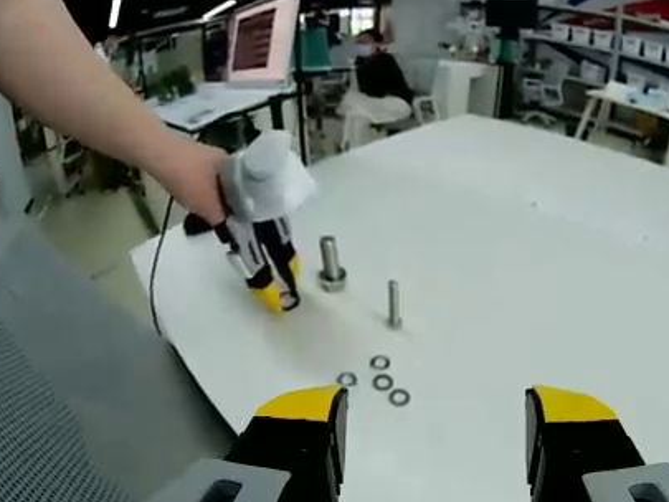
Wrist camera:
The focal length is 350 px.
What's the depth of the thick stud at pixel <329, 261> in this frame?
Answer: about 41.6 centimeters
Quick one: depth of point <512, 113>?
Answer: about 351.3 centimeters
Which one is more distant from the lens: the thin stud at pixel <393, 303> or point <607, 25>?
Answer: point <607, 25>
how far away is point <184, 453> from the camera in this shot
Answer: about 26.8 centimeters
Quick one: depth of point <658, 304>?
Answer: about 30.0 centimeters
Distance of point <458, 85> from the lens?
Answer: about 308.7 centimeters
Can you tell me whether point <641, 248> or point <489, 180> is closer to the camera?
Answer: point <641, 248>
